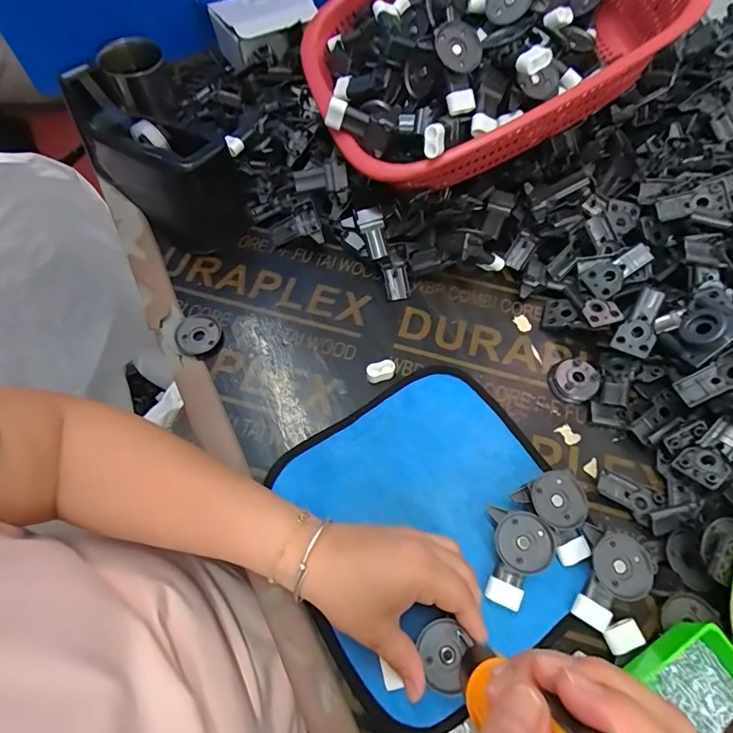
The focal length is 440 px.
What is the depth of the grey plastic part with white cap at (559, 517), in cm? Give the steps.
Opposite edges: (531, 481), (589, 556)
True size ≈ 7.4 cm
Apparent size = √((589 - 531)² + (556 - 481)²) = 95 px
Depth = focal length × true size / apparent size = 440 × 7.4 / 95 = 34.3 cm
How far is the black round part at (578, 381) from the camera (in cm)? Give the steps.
Opposite edges: (547, 381), (602, 381)
True size ≈ 5.1 cm
Apparent size = 602 - 547 = 55 px
Depth = focal length × true size / apparent size = 440 × 5.1 / 55 = 40.8 cm
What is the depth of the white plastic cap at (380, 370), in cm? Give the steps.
Opposite edges: (366, 376), (396, 367)
True size ≈ 2.8 cm
Apparent size = √((396 - 366)² + (376 - 367)²) = 31 px
Depth = focal length × true size / apparent size = 440 × 2.8 / 31 = 39.7 cm
